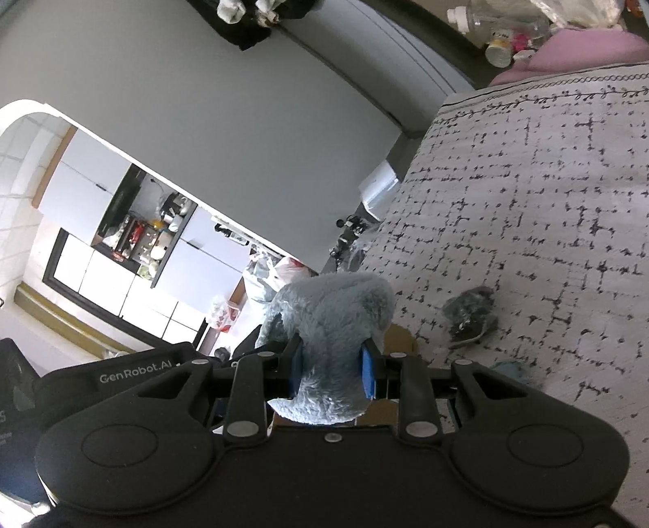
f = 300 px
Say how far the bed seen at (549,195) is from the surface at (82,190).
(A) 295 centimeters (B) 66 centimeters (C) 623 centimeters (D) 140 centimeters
A
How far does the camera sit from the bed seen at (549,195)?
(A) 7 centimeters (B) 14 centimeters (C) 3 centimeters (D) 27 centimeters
D
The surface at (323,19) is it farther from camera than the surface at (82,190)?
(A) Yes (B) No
B
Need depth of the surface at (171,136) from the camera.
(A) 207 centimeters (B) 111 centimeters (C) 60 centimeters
B
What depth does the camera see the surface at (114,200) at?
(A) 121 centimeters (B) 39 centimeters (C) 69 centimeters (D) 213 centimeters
D
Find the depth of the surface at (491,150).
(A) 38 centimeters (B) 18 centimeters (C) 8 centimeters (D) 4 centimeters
A
